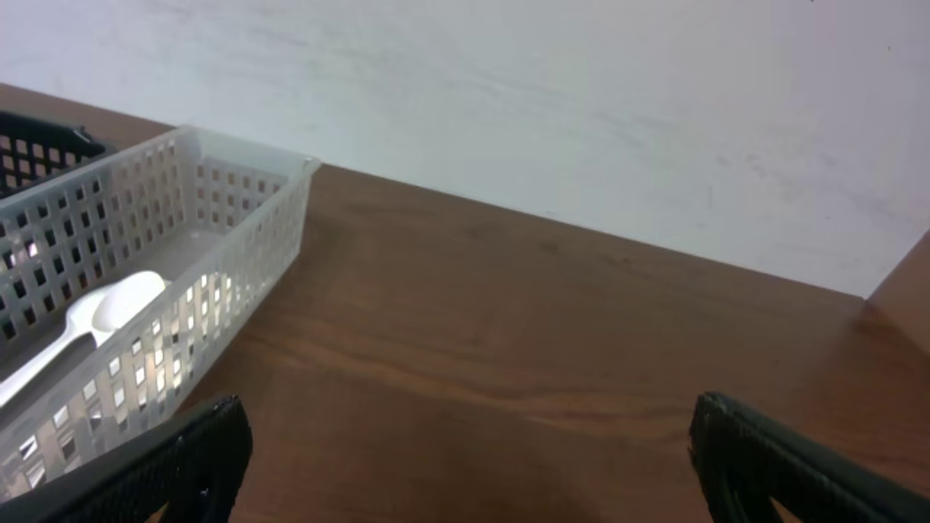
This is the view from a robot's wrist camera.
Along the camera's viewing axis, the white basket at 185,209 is 0.411 metres out.
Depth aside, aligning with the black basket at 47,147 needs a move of 0.302 metres to the left and 0.004 metres up.
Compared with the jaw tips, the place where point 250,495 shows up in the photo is lower.
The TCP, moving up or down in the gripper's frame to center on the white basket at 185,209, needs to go 0.060 metres down.
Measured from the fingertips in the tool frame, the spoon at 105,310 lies 0.232 metres to the left, 0.085 metres down and 0.189 metres forward.
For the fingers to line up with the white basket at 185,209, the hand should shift 0.244 metres to the left.
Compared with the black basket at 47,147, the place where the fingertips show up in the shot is lower.
